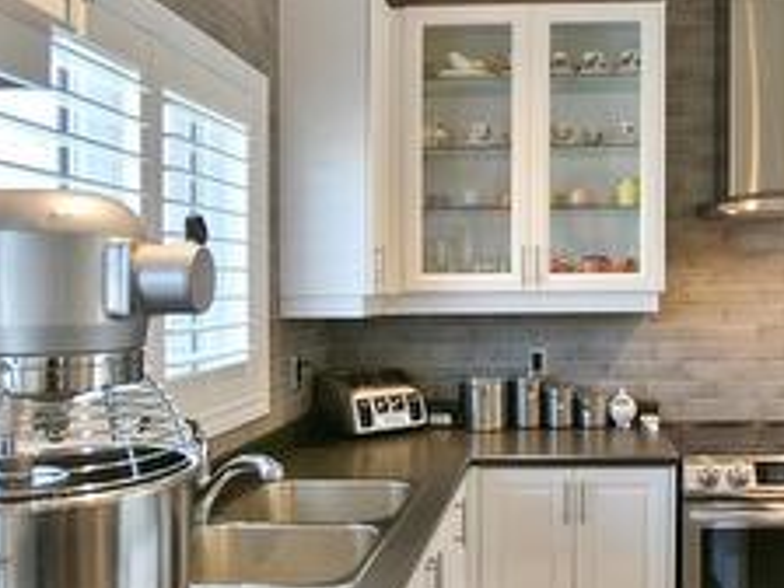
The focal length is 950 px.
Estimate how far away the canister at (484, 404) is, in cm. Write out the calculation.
Edge pixels: (485, 375), (485, 432)
Real size ≈ 19.9 cm
Apparent size = 432 - 375 = 57 px
Distance from the camera = focal length × real size / apparent size = 950 × 19.9 / 57 = 331.7 cm
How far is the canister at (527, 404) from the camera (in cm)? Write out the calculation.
Edge pixels: (525, 372), (526, 430)
Real size ≈ 20.4 cm
Apparent size = √((526 - 525)² + (430 - 372)²) = 58 px
Distance from the camera = focal length × real size / apparent size = 950 × 20.4 / 58 = 334.1 cm
